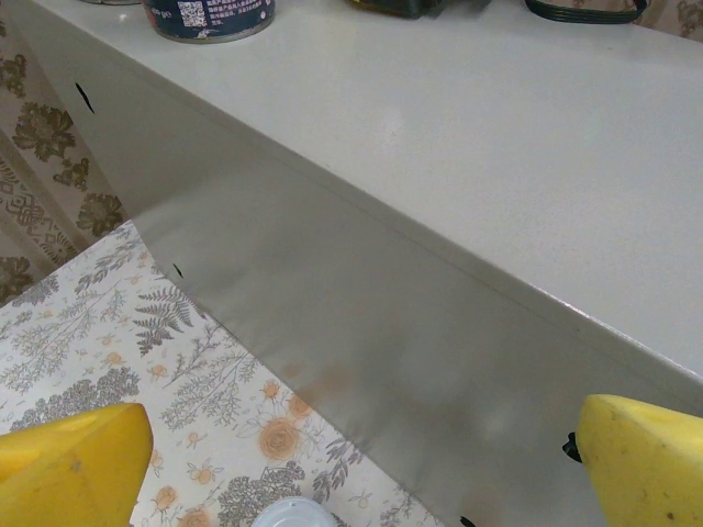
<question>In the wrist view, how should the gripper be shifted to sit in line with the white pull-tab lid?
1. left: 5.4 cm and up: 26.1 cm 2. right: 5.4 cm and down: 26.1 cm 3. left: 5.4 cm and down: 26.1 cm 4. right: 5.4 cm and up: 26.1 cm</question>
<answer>3</answer>
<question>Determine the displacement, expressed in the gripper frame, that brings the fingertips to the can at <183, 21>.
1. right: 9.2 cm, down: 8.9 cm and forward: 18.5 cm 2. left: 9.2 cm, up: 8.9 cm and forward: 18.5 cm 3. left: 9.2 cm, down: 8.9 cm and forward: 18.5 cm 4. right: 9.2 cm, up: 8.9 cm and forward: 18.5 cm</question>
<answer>2</answer>
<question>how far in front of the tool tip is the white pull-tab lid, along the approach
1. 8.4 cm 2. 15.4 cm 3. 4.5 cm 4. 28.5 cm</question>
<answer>2</answer>
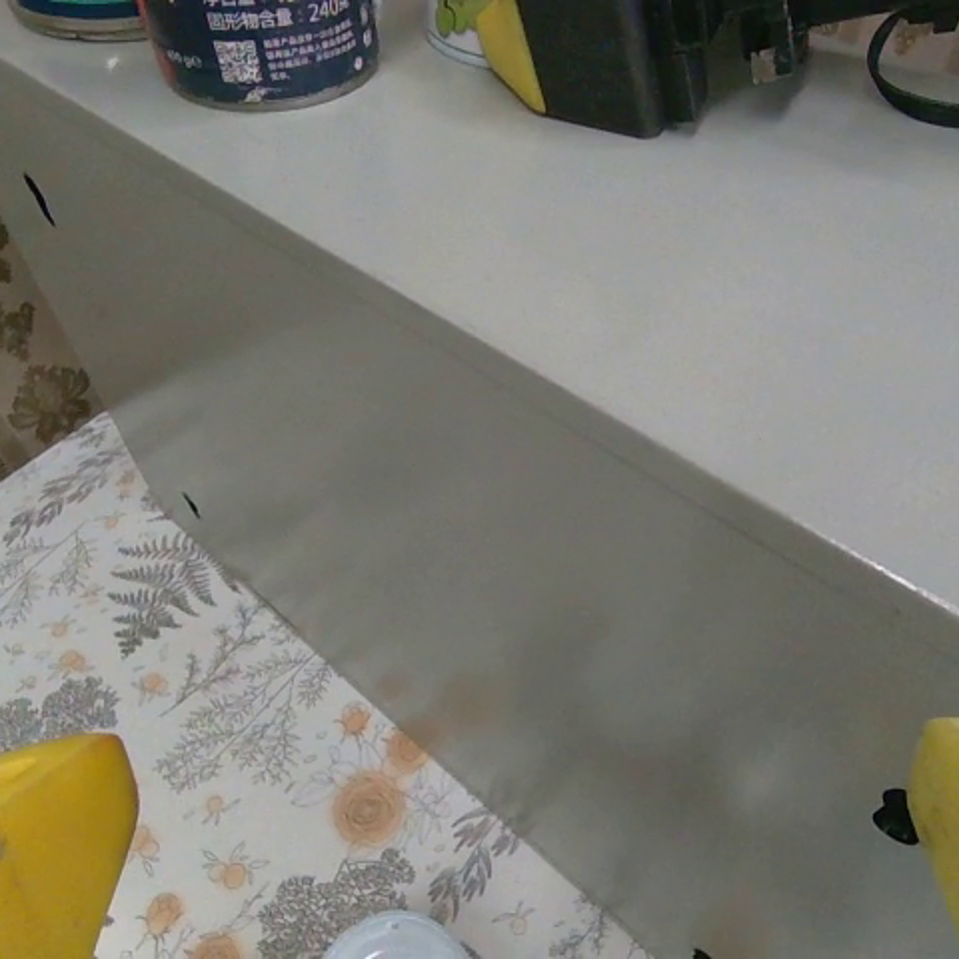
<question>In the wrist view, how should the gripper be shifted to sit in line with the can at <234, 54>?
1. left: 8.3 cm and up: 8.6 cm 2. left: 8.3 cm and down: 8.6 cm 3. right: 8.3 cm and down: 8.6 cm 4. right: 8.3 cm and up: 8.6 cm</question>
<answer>1</answer>
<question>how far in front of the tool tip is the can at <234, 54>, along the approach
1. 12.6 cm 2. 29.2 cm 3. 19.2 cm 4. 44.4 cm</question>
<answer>3</answer>
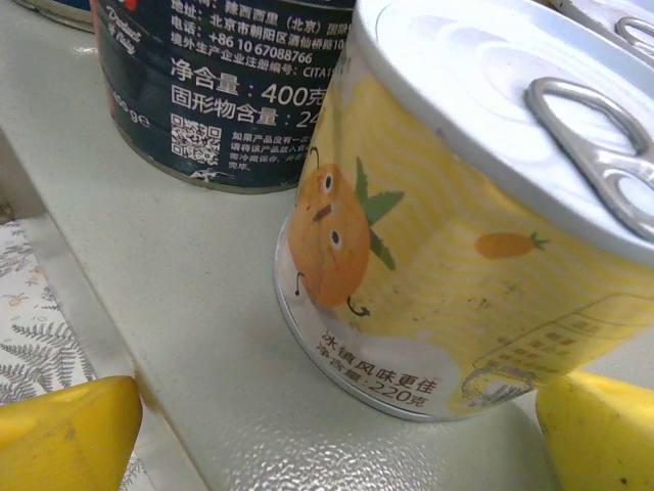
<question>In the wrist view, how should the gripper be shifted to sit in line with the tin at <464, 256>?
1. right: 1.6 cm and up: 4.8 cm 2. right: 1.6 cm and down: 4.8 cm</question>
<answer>1</answer>
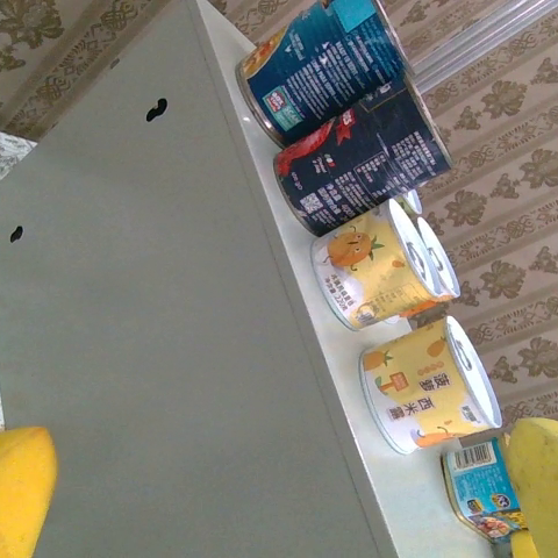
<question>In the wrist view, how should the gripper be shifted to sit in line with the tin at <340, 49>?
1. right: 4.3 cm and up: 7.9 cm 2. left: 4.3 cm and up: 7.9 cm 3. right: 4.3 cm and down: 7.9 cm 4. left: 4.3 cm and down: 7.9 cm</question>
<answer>1</answer>
